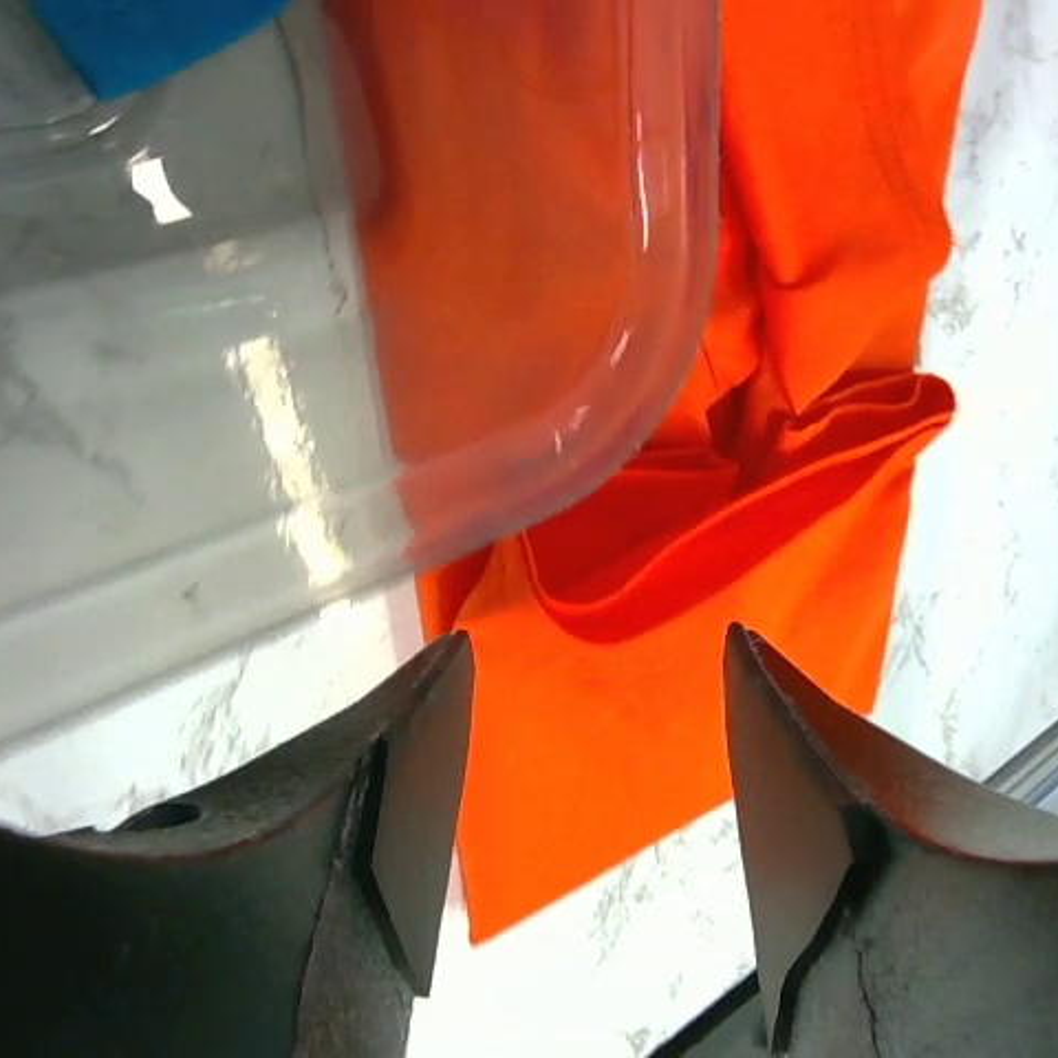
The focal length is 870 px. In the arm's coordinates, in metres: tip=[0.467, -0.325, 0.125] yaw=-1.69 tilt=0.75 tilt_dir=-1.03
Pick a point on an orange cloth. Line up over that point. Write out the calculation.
Orange cloth: pixel (759, 512)
Where the gripper would land: (359, 466)
Error right in the image ≈ 0.116 m
Error up in the image ≈ -0.032 m
Image right, in the arm's axes = (cos(yaw), sin(yaw)) = (cos(-1.69), sin(-1.69)) = (-0.119, -0.993)
Image up, in the arm's axes = (-sin(yaw), cos(yaw)) = (0.993, -0.119)
Move = error right * image right + error up * image up = 0.116 * (-0.119, -0.993) + (-0.032) * (0.993, -0.119) = (-0.046, -0.111) m
Target = tip + move = (0.467, -0.325) + (-0.046, -0.111) = (0.421, -0.436) m
Length of the move = sqrt((-0.046)^2 + (-0.111)^2) = 0.120 m
Lined up before the move (within 0.02 m)? 0.120 >= 0.02, so no
